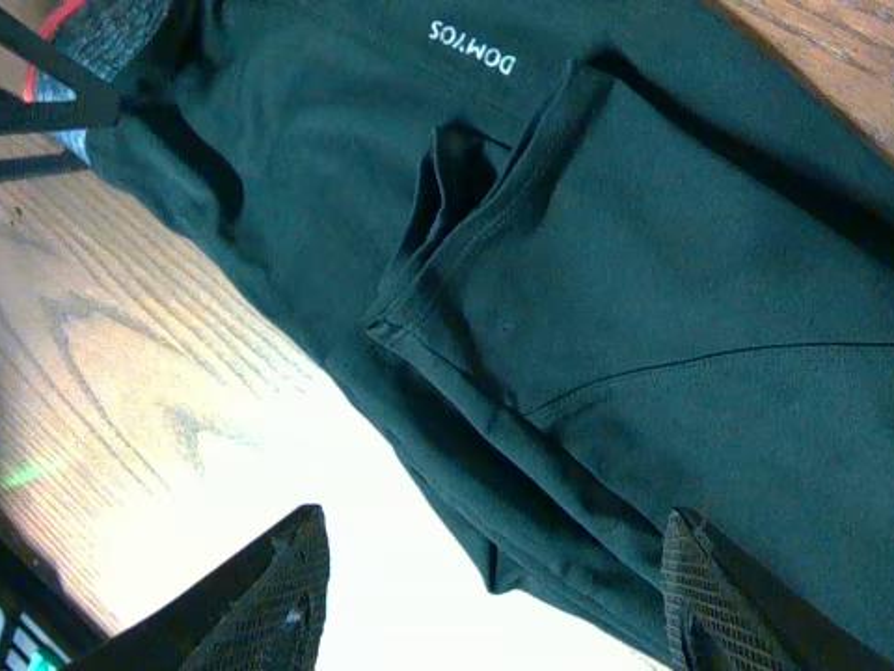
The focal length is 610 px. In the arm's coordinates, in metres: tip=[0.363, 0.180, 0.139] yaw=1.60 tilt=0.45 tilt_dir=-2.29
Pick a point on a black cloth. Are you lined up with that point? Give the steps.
Black cloth: pixel (645, 310)
Spot straight below the gripper: (621, 383)
Offset right in the image: about 0.008 m
Offset up in the image: about 0.027 m
Image right, in the arm's axes = (cos(yaw), sin(yaw)) = (cos(1.60), sin(1.60)) = (-0.029, 1.000)
Image up, in the arm's axes = (-sin(yaw), cos(yaw)) = (-1.000, -0.029)
Move = offset right * image right + offset up * image up = 0.008 * (-0.029, 1.000) + 0.027 * (-1.000, -0.029) = (-0.027, 0.007) m
Goal = tip + move = (0.363, 0.180) + (-0.027, 0.007) = (0.336, 0.187) m
Length of the move = sqrt((-0.027)^2 + 0.007^2) = 0.028 m
Lined up (within 0.02 m)? 0.028 >= 0.02, so no
